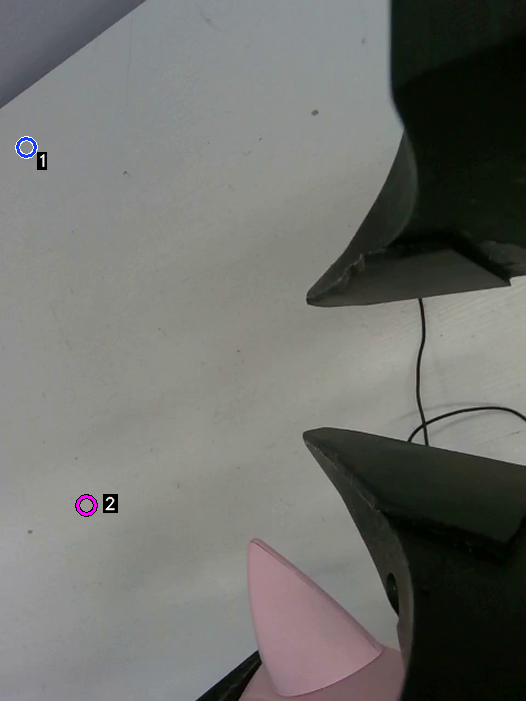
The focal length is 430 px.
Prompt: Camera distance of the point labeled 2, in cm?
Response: 45.3 cm

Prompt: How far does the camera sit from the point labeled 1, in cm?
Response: 50.0 cm

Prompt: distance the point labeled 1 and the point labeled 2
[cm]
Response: 41.7 cm

